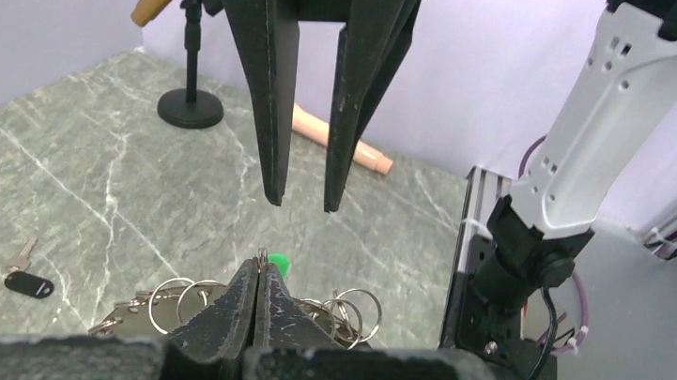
How much reach is still needed along the approach axis to get level with the black-tagged key?
[A] 2.6 inches [B] 5.1 inches
[B]
Should the jaws be shifted right to match up with the black-tagged key?
[A] Yes [B] No
[B]
